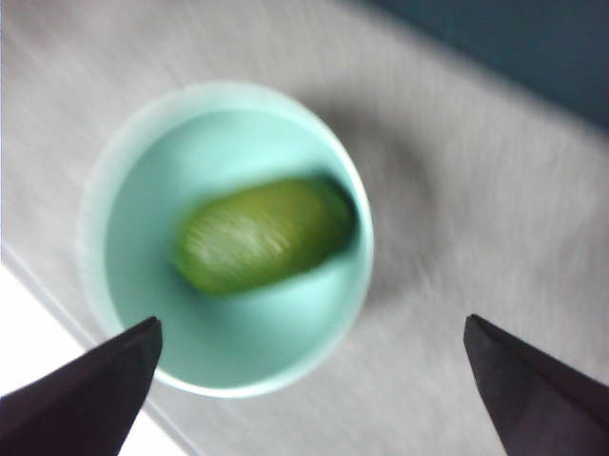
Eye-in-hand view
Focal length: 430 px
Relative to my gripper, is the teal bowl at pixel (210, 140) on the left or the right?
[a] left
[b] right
a
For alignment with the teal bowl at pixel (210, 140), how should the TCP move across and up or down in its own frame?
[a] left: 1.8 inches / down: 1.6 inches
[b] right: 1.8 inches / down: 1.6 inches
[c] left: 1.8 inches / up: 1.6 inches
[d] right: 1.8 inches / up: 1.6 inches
c
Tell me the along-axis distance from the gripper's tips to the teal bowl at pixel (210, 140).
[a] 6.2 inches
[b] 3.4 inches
b
